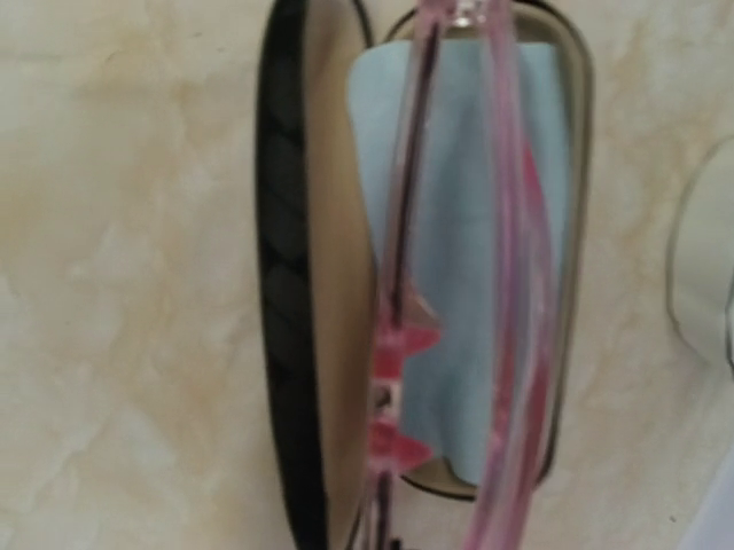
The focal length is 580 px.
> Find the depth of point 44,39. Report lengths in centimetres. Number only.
12.5
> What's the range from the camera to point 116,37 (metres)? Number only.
0.133
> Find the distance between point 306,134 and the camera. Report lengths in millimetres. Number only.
113
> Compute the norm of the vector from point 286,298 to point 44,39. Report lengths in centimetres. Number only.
8.7
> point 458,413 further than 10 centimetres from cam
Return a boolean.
true
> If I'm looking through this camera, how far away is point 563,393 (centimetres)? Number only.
25.5
